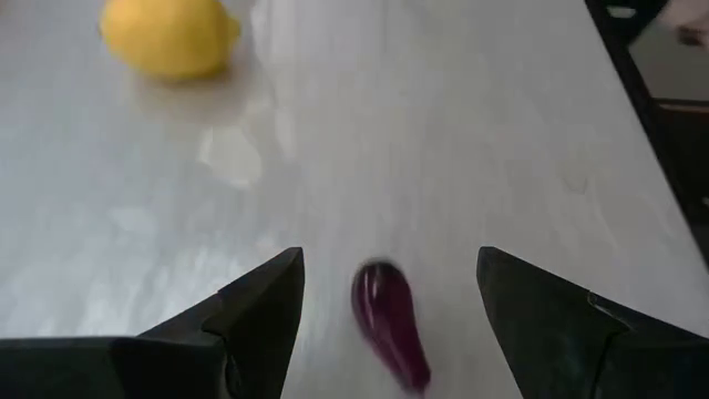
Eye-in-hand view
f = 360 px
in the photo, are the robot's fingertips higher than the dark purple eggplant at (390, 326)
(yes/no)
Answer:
yes
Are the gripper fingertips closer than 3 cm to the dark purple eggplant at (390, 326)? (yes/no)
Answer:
no
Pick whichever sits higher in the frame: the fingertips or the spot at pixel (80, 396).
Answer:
the fingertips
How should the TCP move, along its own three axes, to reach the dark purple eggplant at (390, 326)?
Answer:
0.3 cm to the right, then 4.1 cm down, then 2.3 cm forward
